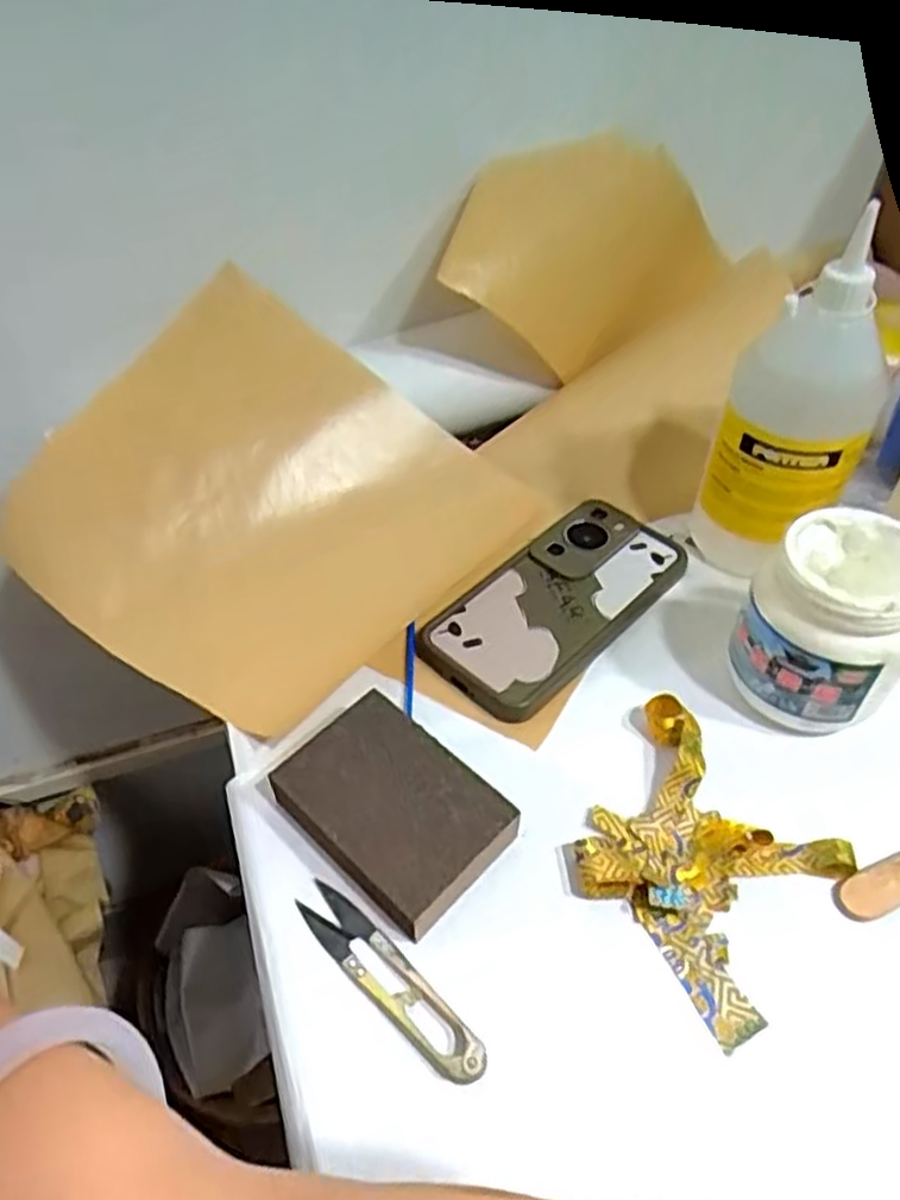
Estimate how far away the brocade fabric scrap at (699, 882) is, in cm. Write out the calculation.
Opposite edges: (567, 854), (765, 1023)
True size ≈ 11.6 cm
Size in the image = √((765 - 567)² + (1023 - 854)²) = 260 px
Focal length ≈ 820 px
Distance = focal length × true size / size in the image = 820 × 11.6 / 260 = 36.6 cm
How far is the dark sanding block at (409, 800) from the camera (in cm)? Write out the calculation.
Opposite edges: (319, 729), (473, 883)
True size ≈ 10.0 cm
Size in the image = √((473 - 319)² + (883 - 729)²) = 218 px
Distance = focal length × true size / size in the image = 820 × 10.0 / 218 = 37.6 cm
